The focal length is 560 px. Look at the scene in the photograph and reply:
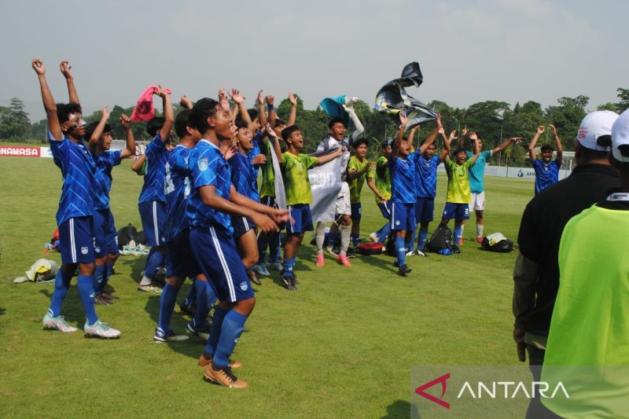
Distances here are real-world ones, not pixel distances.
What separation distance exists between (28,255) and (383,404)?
733 centimetres

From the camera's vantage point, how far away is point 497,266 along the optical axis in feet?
34.1

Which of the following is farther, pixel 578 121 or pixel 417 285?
pixel 578 121

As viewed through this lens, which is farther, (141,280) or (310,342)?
(141,280)

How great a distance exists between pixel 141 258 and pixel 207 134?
5.40m

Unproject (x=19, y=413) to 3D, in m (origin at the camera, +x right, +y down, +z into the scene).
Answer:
(-2.10, 1.45, 4.02)

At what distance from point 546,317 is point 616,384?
0.98 metres

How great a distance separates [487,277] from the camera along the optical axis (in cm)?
930

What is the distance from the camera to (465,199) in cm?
1215

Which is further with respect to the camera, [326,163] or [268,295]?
[326,163]

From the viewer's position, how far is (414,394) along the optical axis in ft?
15.2

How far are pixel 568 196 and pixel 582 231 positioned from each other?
31.7 inches

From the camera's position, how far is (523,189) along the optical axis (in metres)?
33.6

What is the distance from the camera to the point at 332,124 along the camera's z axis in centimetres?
957

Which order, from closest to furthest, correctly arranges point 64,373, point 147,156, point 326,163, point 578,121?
1. point 64,373
2. point 147,156
3. point 326,163
4. point 578,121

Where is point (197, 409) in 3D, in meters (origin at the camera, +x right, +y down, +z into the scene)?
(-0.86, 1.47, 4.16)

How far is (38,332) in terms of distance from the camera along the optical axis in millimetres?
5801

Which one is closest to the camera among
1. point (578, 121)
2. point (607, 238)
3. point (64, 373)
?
point (607, 238)

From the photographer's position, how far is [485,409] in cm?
434

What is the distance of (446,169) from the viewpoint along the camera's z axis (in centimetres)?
1213

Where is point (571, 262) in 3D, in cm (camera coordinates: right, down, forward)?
(102, 21, 224)

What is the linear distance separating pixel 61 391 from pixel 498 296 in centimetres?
584

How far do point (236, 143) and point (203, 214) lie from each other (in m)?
2.62
